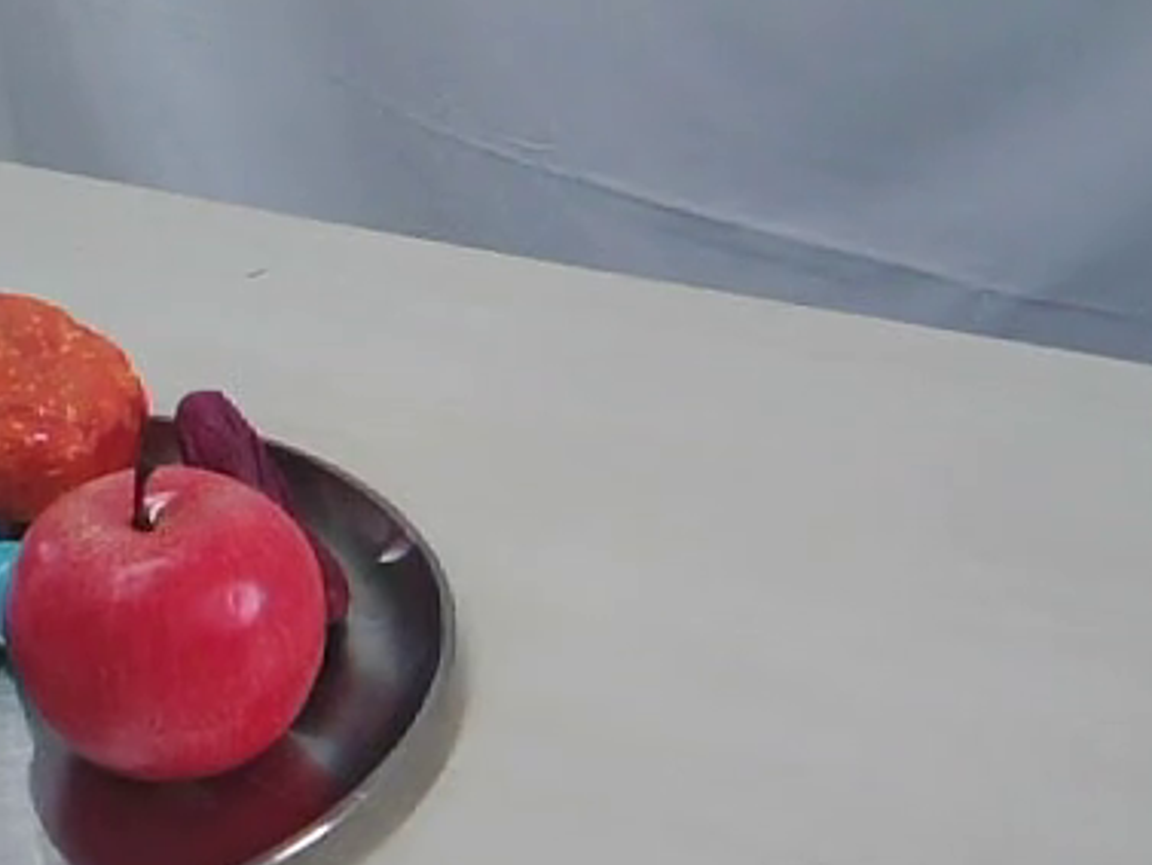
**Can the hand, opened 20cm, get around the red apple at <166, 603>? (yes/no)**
Yes.

